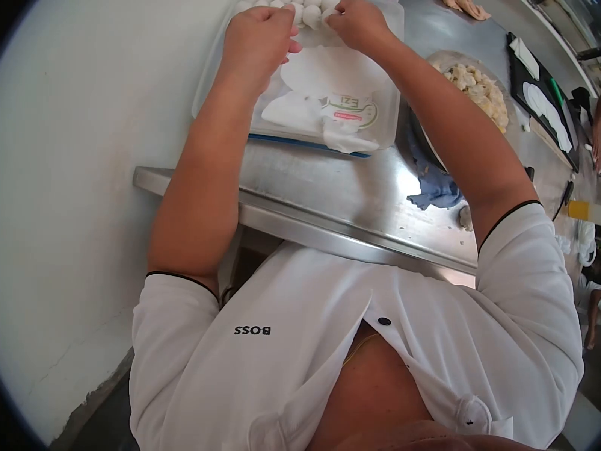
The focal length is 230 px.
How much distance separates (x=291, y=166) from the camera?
1.376 feet

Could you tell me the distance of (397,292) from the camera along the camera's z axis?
20.6 centimetres

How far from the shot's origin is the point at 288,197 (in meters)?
0.435

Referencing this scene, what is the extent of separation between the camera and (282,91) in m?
0.309

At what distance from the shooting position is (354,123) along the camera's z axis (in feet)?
1.033

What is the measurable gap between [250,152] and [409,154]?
31.7cm

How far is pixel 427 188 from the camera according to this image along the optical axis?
0.425 metres

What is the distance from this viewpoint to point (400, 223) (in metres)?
0.449

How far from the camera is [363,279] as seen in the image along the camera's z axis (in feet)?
0.774

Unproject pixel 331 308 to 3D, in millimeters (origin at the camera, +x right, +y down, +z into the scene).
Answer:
(27, 74, 196)

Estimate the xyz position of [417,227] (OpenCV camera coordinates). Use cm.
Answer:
(24.9, 0.7, 44.7)

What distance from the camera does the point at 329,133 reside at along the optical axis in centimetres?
28.3

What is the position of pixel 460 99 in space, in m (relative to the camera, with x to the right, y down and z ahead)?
(0.173, -0.138, 0.179)
